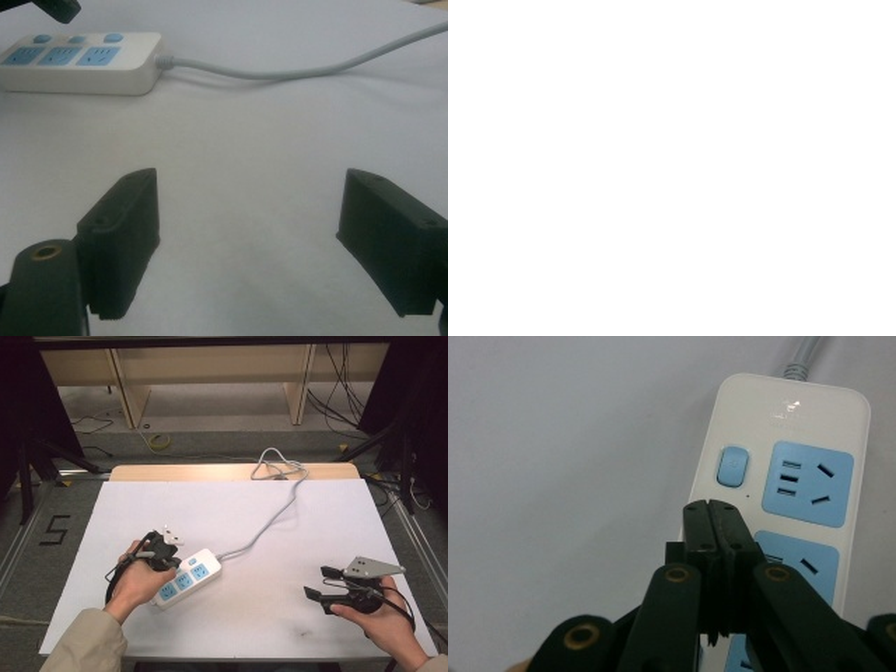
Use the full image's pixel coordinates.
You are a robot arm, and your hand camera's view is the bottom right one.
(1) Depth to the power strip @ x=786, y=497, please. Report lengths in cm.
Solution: Its depth is about 13.3 centimetres.
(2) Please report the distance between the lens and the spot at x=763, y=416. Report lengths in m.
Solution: 0.144 metres or so.
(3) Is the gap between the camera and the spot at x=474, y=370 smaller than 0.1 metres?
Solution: No
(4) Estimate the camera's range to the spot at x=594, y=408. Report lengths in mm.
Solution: Approximately 193 millimetres.
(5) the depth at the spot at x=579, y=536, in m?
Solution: Around 0.173 metres.
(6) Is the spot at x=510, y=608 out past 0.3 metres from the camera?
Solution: No
